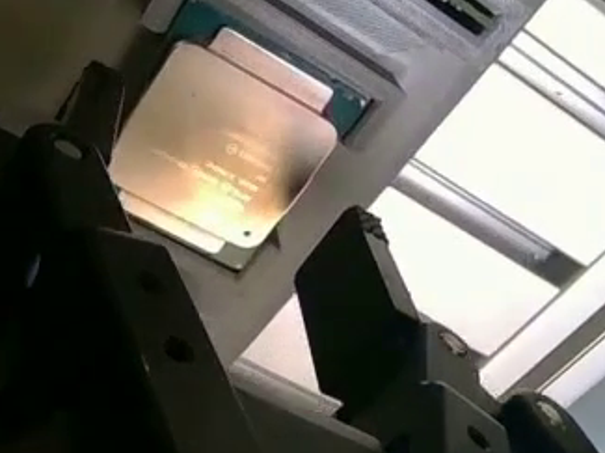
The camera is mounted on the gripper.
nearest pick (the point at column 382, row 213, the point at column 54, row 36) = The point at column 54, row 36.
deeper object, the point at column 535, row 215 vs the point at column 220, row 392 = The point at column 535, row 215.
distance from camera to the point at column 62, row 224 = 0.093 meters.
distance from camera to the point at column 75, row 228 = 0.092 meters.
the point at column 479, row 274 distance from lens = 0.217 meters.
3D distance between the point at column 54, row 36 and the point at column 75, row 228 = 0.079 meters.
